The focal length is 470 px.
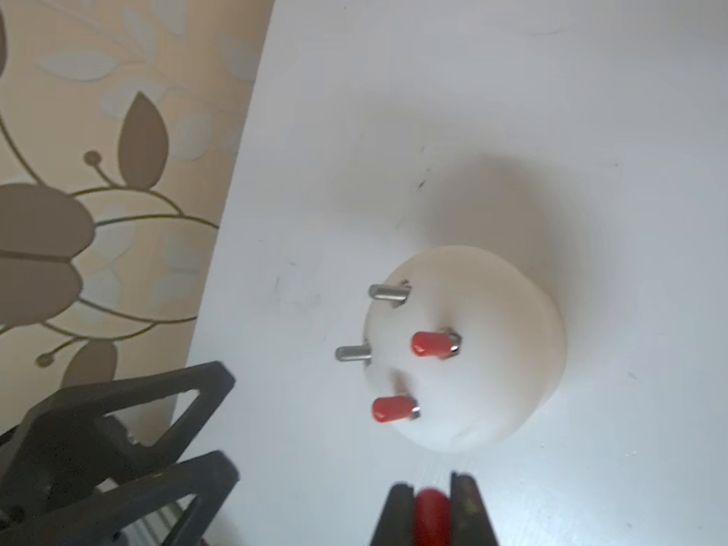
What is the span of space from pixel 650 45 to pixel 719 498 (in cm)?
25.8

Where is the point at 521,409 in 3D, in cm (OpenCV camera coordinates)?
(9.0, 7.0, 25.6)

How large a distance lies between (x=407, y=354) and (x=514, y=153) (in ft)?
0.586

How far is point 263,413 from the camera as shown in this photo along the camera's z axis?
1.751 feet

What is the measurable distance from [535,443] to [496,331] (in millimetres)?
113

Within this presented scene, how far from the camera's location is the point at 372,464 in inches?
16.50

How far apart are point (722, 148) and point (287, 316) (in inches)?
16.19

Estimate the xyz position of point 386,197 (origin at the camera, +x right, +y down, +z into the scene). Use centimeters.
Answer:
(2.5, -6.6, 43.3)

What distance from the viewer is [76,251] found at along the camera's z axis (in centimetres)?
61.6

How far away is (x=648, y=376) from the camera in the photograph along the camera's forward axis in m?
0.269

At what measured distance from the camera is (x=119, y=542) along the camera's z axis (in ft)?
0.748

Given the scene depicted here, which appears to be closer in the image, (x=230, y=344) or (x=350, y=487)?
(x=350, y=487)

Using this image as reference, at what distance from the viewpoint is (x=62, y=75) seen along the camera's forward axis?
0.553 metres

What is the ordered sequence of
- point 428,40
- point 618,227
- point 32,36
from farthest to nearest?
point 32,36 → point 428,40 → point 618,227

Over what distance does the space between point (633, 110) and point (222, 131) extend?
0.556m

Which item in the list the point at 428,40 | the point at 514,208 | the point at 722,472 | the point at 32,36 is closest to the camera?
the point at 722,472

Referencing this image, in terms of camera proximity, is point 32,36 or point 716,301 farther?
point 32,36

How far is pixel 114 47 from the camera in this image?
57.6cm

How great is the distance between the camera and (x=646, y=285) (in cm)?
27.3

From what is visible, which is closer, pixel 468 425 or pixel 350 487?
pixel 468 425

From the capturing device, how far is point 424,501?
88 mm

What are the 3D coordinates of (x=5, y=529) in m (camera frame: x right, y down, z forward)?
(-0.123, 0.083, 0.188)

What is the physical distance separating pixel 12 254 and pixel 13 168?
9.0cm
